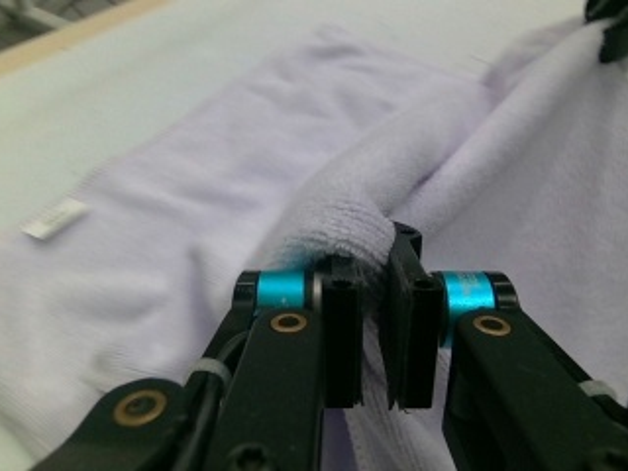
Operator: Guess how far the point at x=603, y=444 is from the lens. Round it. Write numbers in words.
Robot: Five centimetres
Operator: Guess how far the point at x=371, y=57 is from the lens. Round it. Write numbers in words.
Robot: Thirty-four centimetres
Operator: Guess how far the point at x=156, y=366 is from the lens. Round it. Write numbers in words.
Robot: Eighteen centimetres
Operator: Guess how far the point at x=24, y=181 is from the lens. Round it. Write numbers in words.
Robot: Twenty-five centimetres
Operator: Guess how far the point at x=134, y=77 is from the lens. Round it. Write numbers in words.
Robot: Thirty-two centimetres
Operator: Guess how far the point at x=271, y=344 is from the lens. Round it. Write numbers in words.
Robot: Seven centimetres
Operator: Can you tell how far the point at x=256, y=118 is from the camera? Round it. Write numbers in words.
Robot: Twenty-nine centimetres
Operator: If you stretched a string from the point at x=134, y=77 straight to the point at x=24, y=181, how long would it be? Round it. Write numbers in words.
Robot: Twelve centimetres
